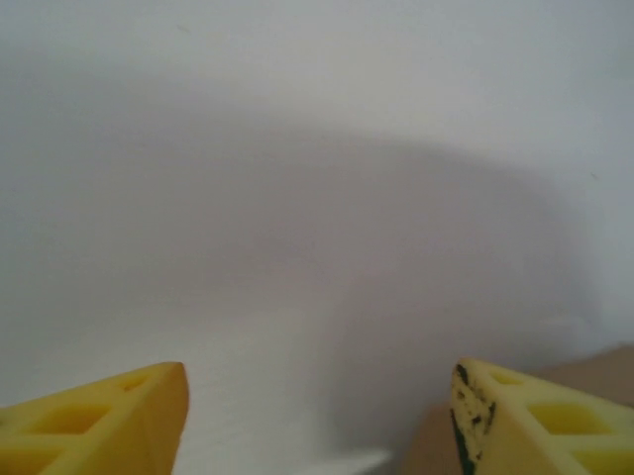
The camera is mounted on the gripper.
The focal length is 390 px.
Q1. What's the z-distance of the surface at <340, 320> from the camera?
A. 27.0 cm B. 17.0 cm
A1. B

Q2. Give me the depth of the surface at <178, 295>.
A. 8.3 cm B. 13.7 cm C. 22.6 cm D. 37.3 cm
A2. B

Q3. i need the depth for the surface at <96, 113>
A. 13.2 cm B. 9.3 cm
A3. A

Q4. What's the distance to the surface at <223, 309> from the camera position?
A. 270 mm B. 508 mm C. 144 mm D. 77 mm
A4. C

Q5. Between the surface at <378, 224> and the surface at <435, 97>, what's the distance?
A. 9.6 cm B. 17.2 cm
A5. A

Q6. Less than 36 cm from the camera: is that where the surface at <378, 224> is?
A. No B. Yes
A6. B

